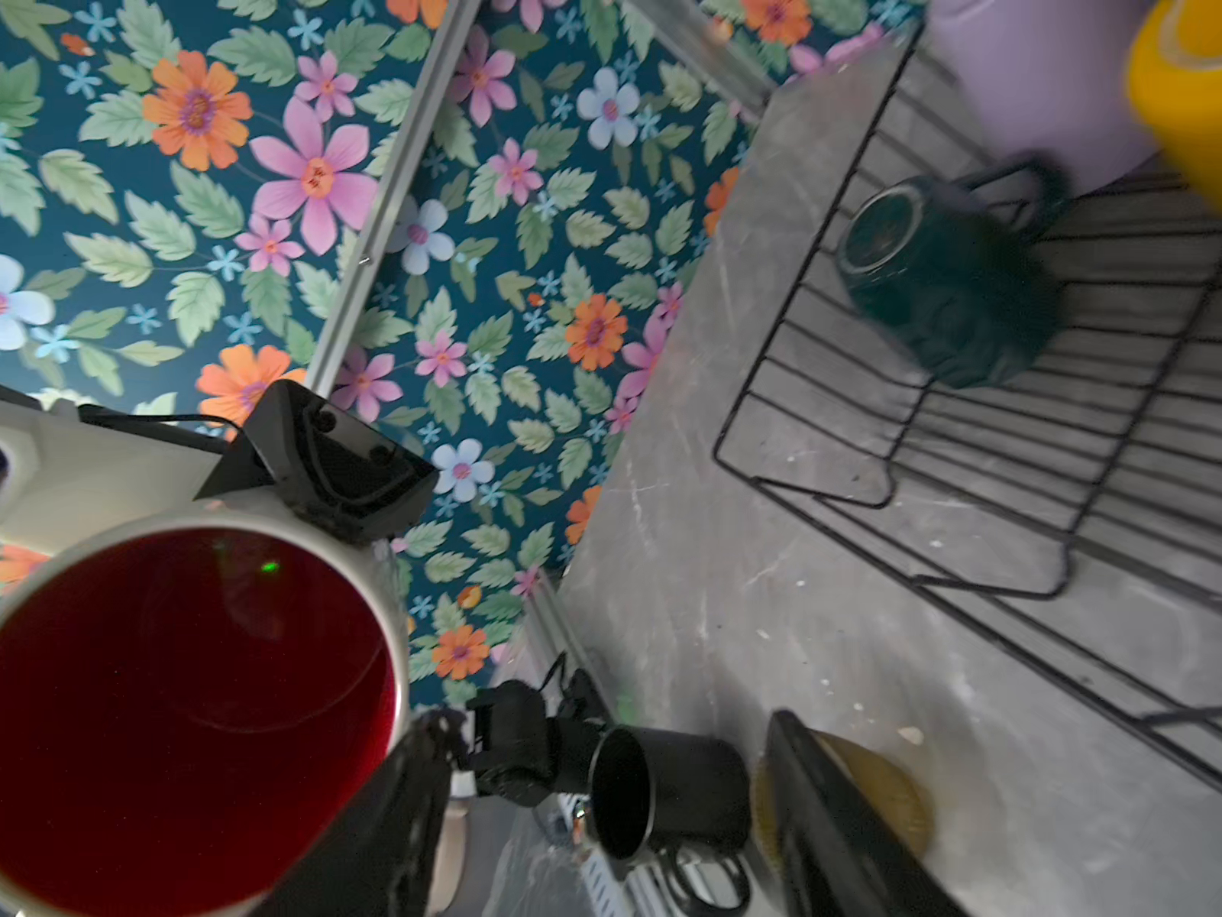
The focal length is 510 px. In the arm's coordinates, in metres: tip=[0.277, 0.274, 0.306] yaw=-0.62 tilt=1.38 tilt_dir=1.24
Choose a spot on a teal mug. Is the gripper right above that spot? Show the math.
Teal mug: at (941, 272)
Where the gripper would land: (1167, 849)
Gap right in the image ≈ 0.074 m (measured in the arm's xy plane; from this camera angle, the point appears left of the landing spot)
Gap up in the image ≈ 0.208 m
Image right, in the arm's axes = (cos(yaw), sin(yaw)) = (cos(-0.62), sin(-0.62)) = (0.814, -0.581)
Image up, in the arm's axes = (-sin(yaw), cos(yaw)) = (0.581, 0.814)
Move = gap right × image right + gap up × image up = 0.074 × (0.814, -0.581) + 0.208 × (0.581, 0.814) = (0.181, 0.126) m
New position = tip + move = (0.277, 0.274) + (0.181, 0.126) = (0.458, 0.400) m
Distance to move = √(0.181² + 0.126²) = 0.221 m
Lined up (within 0.02 m)? 0.221 ≥ 0.02, so no
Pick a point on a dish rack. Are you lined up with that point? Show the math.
Dish rack: at (1078, 504)
Where the gripper would land: (1167, 849)
Gap right in the image ≈ 0.050 m (measured in the arm's xy plane; from this camera angle, the point appears left of the landing spot)
Gap up in the image ≈ 0.135 m
Image right, in the arm's axes = (cos(yaw), sin(yaw)) = (cos(-0.62), sin(-0.62)) = (0.814, -0.581)
Image up, in the arm's axes = (-sin(yaw), cos(yaw)) = (0.581, 0.814)
Move = gap right × image right + gap up × image up = 0.050 × (0.814, -0.581) + 0.135 × (0.581, 0.814) = (0.119, 0.081) m
New position = tip + move = (0.277, 0.274) + (0.119, 0.081) = (0.396, 0.355) m
Distance to move = √(0.119² + 0.081²) = 0.144 m
Lined up (within 0.02 m)? 0.144 ≥ 0.02, so no
